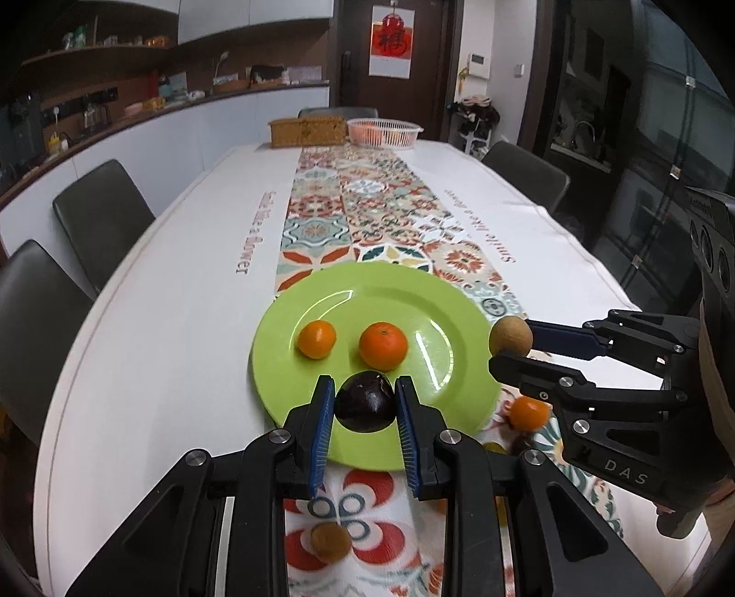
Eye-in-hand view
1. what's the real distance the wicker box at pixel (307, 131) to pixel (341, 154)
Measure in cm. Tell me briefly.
18.8 cm or so.
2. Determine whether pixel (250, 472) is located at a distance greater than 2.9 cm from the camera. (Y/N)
Y.
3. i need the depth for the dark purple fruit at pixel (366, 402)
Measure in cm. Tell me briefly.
Maybe 11.3 cm.
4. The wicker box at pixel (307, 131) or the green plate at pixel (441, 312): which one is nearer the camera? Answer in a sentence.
It's the green plate.
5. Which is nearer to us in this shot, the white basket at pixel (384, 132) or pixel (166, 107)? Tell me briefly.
the white basket at pixel (384, 132)
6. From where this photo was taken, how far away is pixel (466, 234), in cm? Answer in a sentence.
The depth is 42.2 cm.
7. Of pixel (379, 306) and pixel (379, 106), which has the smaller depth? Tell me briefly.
Looks like pixel (379, 306).
